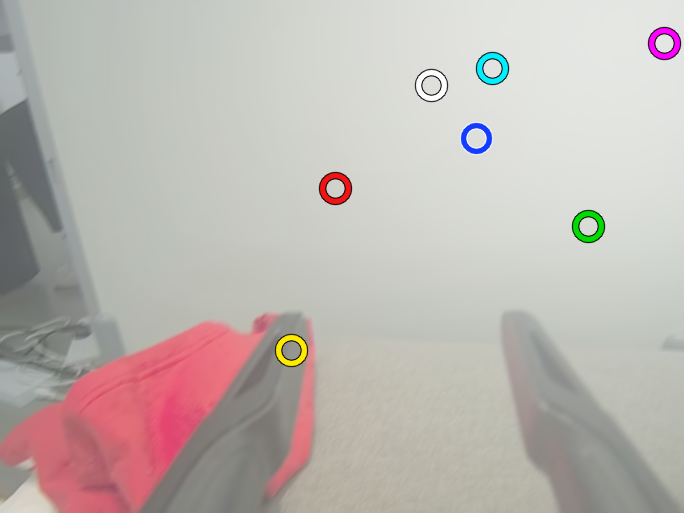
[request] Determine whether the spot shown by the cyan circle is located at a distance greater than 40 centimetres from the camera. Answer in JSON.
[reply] {"estimate": true}
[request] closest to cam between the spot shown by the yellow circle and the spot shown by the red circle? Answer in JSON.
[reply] {"estimate": "spot shown by the yellow circle"}
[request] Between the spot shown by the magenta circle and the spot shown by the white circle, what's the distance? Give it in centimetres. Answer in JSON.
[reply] {"estimate_cm": 30.0}
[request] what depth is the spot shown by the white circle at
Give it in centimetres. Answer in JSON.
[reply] {"estimate_cm": 66.8}
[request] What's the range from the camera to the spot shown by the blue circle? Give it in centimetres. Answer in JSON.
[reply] {"estimate_cm": 67.6}
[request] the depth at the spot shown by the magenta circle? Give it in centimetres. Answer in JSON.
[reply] {"estimate_cm": 57.8}
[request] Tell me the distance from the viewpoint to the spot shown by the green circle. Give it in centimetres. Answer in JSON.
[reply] {"estimate_cm": 67.5}
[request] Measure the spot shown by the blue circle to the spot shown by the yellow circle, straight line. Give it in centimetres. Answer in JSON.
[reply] {"estimate_cm": 64.1}
